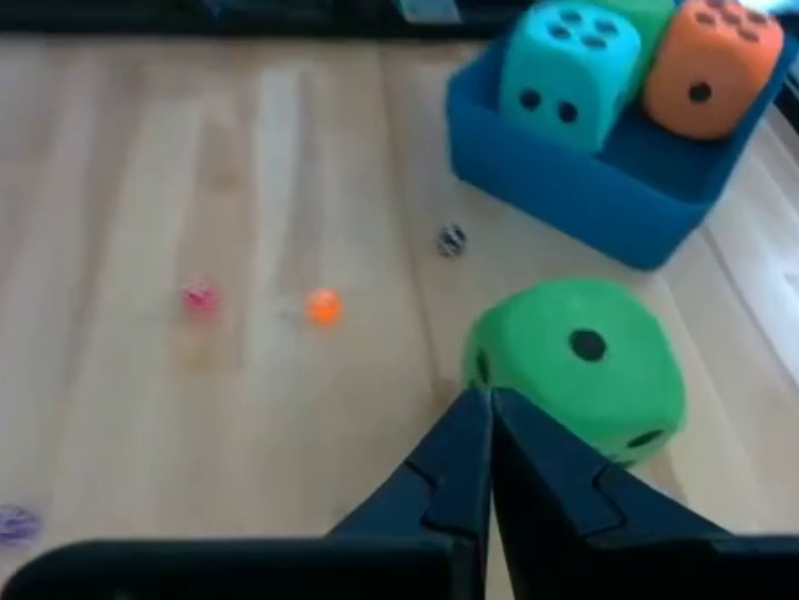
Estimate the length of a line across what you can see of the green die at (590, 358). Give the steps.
Actual span: about 9.1 cm
Edge pixels: (493, 307), (684, 408)
Span in pixels = sqrt((684 - 493)^2 + (408 - 307)^2) = 216 px
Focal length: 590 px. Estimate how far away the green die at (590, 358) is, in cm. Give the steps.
Depth = focal length * actual span / span in pixels = 590 * 9.1 / 216 = 24.9 cm
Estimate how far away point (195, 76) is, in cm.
46.8
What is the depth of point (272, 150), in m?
0.424
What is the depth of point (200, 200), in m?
0.386
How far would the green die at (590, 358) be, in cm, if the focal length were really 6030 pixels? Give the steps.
Depth = focal length * actual span / span in pixels = 6030 * 9.1 / 216 = 254.0 cm
